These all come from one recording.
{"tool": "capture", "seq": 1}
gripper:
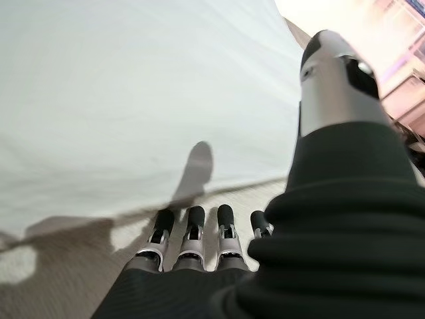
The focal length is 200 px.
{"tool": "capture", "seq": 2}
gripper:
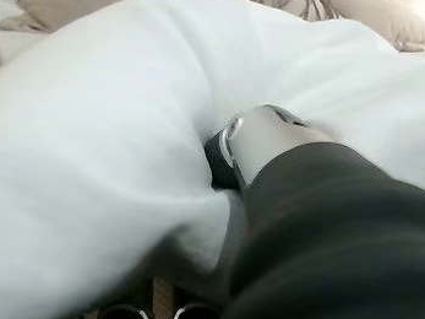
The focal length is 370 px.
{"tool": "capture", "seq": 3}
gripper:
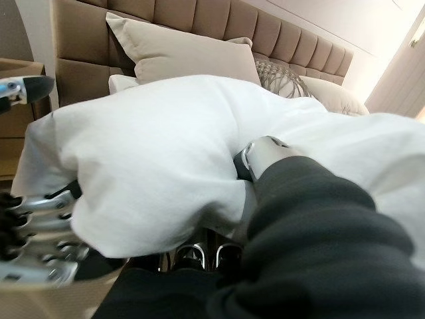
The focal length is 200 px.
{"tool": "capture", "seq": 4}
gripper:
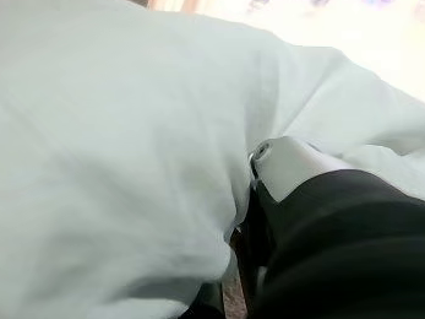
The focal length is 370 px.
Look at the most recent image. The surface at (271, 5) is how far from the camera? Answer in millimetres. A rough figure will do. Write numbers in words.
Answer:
two thousand four hundred seventy-two millimetres
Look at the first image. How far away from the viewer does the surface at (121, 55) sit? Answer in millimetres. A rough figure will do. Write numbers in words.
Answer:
one hundred sixty-seven millimetres
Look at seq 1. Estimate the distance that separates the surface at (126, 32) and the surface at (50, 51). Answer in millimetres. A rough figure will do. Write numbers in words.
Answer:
sixty-nine millimetres
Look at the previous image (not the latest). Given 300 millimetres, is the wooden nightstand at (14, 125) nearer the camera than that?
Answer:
no
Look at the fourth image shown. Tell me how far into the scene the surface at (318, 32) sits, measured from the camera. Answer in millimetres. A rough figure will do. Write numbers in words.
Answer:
two thousand four hundred seventy-two millimetres
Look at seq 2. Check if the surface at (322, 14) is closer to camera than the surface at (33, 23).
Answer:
no
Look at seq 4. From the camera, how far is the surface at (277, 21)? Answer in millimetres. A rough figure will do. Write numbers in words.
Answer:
two thousand five hundred six millimetres
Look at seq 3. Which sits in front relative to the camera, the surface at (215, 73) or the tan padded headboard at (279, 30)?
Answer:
the surface at (215, 73)
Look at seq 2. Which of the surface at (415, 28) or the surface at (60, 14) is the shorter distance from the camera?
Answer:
the surface at (60, 14)
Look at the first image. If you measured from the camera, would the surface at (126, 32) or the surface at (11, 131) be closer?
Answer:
the surface at (11, 131)
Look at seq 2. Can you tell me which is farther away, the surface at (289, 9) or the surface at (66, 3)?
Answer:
the surface at (289, 9)
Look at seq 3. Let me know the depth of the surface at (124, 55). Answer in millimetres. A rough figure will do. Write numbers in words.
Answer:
eight hundred thirty-seven millimetres
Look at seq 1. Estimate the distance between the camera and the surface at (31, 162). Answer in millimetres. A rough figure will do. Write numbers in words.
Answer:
one hundred one millimetres
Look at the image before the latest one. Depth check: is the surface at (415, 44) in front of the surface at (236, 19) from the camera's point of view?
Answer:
no
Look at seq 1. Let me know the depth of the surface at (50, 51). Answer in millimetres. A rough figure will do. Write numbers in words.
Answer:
one hundred thirty-four millimetres
